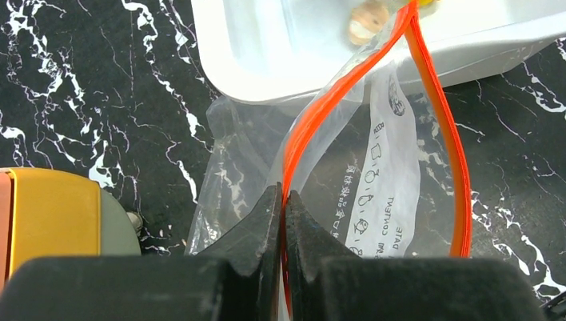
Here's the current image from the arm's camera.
- Check whether the spot at pixel (554, 47) lies at a greater depth than the spot at pixel (273, 220). True or false?
- true
- Where along the depth axis is the spot at pixel (235, 135), counting from the camera?
- 0.384 m
- distance camera the spot at pixel (193, 107)
- 0.402 m
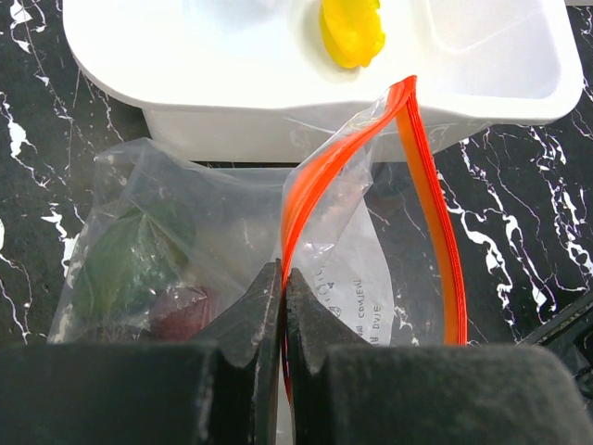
- Check whether the spot at pixel (503, 185) lies at a greater depth than the spot at pixel (170, 301). True or false?
- true
- Where along the depth axis is the spot at pixel (244, 319), counting from the camera?
- 0.093 m
- distance camera the spot at pixel (511, 108)
- 0.249 m
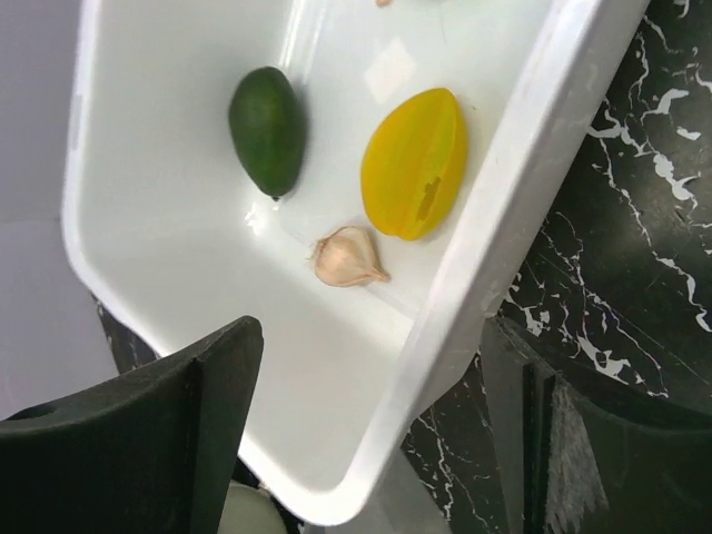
- Check whether the spot at pixel (282, 446) lies at a greater depth than the spot at pixel (485, 412). True or false?
- false
- Where along the depth axis is the spot at pixel (435, 451), counting from the camera?
- 0.363 m
- distance camera the spot at pixel (167, 23)
- 0.346 m
